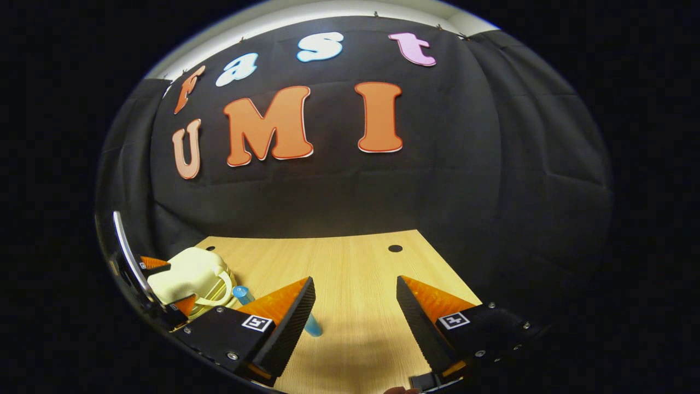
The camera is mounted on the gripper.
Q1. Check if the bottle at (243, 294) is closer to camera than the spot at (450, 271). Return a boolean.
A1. true

